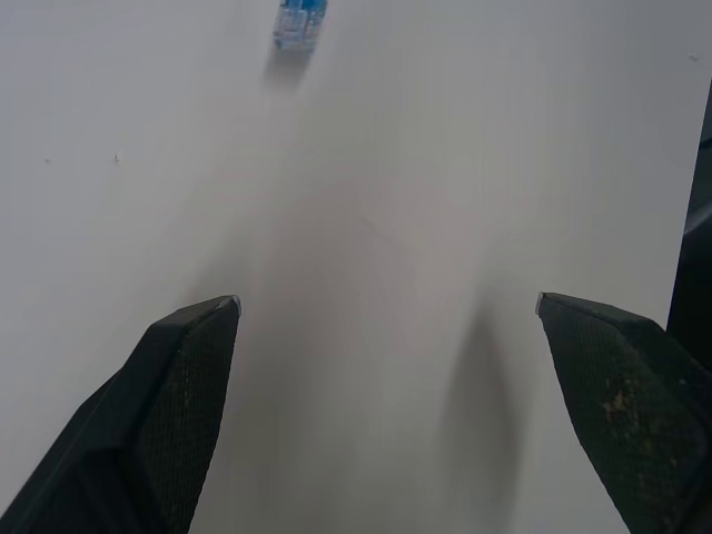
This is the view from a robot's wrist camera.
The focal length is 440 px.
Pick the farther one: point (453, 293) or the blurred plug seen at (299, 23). the blurred plug seen at (299, 23)
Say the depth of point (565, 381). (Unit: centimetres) 8.8 cm
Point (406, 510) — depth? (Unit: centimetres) 10.6 cm
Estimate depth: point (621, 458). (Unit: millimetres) 70 mm
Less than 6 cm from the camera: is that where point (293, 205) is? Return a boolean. false
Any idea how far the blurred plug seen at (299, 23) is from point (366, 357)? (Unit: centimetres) 11.4 cm
